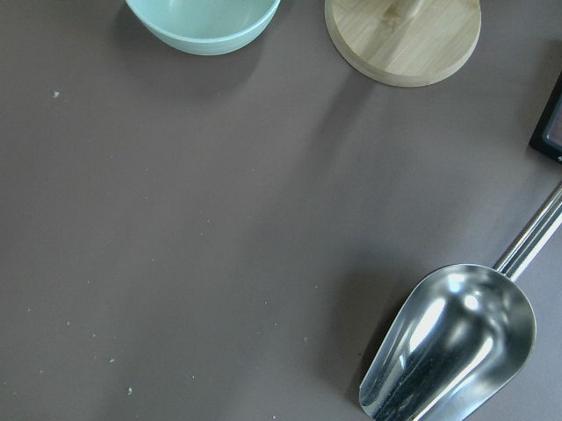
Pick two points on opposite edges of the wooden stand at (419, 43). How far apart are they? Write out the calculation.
True size ≈ 13.3 cm
Edge pixels: (334, 43), (476, 43)
Apparent size = 476 - 334 = 142 px
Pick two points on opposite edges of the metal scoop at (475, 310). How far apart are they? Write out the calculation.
True size ≈ 9.3 cm
Edge pixels: (439, 269), (522, 365)
Apparent size = √((522 - 439)² + (365 - 269)²) = 127 px
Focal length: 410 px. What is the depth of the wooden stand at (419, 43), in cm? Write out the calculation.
Distance = focal length · true size / apparent size = 410 · 13.3 / 142 = 38.4 cm
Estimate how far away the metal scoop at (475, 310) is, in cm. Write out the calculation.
Distance = focal length · true size / apparent size = 410 · 9.3 / 127 = 30.0 cm
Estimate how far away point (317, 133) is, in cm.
36.2
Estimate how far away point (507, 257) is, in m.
0.309
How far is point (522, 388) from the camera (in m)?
0.331
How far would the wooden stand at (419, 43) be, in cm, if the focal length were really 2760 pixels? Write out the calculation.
Distance = focal length · true size / apparent size = 2760 · 13.3 / 142 = 258.5 cm
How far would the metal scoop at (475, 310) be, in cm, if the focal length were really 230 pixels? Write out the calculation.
Distance = focal length · true size / apparent size = 230 · 9.3 / 127 = 16.8 cm
